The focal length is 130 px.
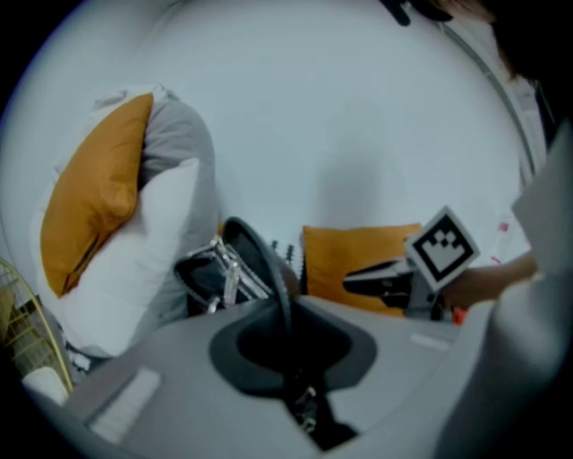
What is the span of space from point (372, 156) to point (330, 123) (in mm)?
200

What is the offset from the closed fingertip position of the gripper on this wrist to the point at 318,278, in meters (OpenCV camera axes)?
(0.083, 0.091, 0.275)

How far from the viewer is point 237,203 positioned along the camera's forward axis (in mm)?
502

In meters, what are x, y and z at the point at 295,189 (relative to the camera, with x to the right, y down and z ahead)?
(0.030, -0.146, 0.477)

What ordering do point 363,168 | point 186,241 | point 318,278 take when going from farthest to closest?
point 363,168 → point 318,278 → point 186,241

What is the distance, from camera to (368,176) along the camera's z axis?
445 mm

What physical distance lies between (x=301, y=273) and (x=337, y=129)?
0.549 metres

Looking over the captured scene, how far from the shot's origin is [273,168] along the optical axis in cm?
46.4

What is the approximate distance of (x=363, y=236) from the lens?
41.7 cm

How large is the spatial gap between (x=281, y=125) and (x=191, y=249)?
19.41 inches

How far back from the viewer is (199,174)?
0.206m

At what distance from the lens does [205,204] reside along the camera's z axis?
218 mm

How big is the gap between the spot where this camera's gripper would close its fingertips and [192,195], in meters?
0.213

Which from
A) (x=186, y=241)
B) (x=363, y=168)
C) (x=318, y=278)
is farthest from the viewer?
(x=363, y=168)

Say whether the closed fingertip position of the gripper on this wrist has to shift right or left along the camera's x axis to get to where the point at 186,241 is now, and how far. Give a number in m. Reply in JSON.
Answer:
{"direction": "left", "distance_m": 0.167}

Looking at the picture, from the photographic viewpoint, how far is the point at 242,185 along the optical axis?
1.588 feet

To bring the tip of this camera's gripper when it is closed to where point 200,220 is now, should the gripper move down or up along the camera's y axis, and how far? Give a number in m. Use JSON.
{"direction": "up", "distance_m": 0.069}

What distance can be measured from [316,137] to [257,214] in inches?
14.20

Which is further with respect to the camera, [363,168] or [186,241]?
[363,168]

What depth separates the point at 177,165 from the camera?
0.185m

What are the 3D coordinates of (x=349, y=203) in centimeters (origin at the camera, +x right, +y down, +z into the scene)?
(23.1, -10.0, 47.4)

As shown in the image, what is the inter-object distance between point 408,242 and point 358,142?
474 millimetres

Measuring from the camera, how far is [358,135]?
0.411 m

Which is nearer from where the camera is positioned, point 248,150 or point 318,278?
point 318,278

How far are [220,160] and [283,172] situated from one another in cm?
25.5

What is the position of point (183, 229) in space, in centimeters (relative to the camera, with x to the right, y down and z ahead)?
(-16.0, 0.0, 17.7)
